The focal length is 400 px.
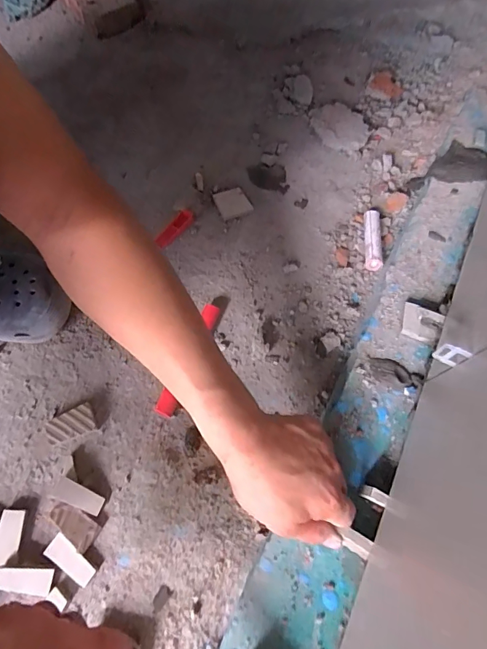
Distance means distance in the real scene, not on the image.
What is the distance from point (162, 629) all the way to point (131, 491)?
0.113 metres

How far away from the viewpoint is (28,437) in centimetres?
43.1

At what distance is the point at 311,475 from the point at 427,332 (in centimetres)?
21.8

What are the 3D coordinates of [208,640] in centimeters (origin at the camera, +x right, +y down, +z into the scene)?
(-3.3, 27.0, 38.5)

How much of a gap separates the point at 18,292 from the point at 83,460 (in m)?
0.202

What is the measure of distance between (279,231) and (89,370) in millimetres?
312

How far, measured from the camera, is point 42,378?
1.491 feet

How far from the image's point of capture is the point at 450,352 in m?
0.361

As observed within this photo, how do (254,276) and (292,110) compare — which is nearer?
(254,276)

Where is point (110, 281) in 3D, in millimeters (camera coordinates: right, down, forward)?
(-101, -34, 290)

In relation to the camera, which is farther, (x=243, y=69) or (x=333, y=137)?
(x=243, y=69)

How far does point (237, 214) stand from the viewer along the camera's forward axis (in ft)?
1.813

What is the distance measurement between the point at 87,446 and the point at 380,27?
858mm

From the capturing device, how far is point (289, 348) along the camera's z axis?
1.615ft

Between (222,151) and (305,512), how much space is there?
49.9 centimetres

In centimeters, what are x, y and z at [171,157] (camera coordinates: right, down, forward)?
(-11.5, -26.8, 58.9)

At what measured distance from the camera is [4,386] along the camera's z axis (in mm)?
448

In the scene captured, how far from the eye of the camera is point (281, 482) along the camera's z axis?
1.084 ft

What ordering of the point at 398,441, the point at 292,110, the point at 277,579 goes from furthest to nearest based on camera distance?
1. the point at 292,110
2. the point at 398,441
3. the point at 277,579

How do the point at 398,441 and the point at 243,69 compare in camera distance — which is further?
the point at 243,69

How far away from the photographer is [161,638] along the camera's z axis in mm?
383

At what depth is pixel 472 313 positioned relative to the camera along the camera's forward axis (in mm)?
460

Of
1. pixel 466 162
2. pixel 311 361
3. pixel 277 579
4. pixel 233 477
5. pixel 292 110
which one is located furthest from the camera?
pixel 292 110
